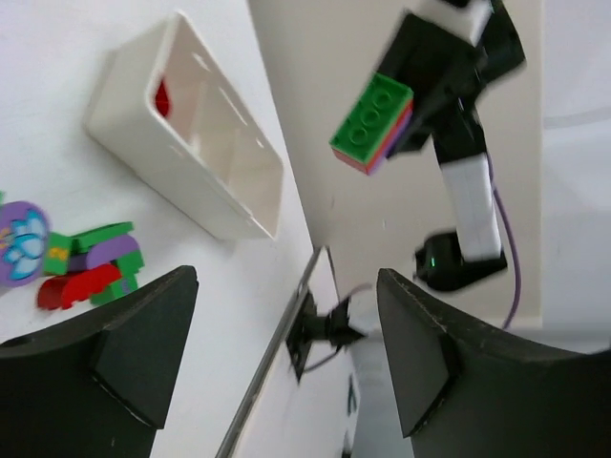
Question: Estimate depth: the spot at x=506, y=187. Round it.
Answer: approximately 0.90 meters

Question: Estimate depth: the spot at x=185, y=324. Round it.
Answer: approximately 0.14 meters

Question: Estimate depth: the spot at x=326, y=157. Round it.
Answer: approximately 0.98 meters

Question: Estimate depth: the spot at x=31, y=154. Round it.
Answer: approximately 0.32 meters

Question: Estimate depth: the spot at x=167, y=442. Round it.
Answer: approximately 0.43 meters

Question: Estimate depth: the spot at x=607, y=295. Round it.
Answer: approximately 1.00 meters

